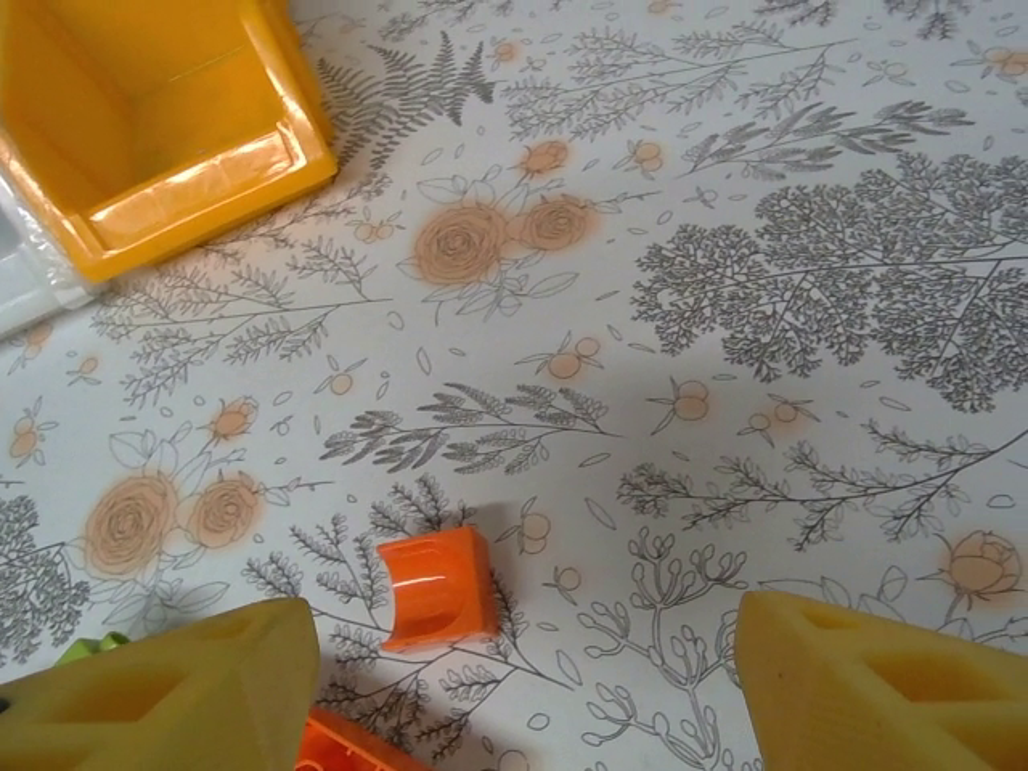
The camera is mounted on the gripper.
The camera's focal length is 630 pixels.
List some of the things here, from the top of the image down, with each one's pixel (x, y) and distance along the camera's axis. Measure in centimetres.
- orange plastic block: [137, 132]; 35.4 cm
- white plastic bin: [37, 281]; 27.2 cm
- orange plastic block: [440, 582]; 18.9 cm

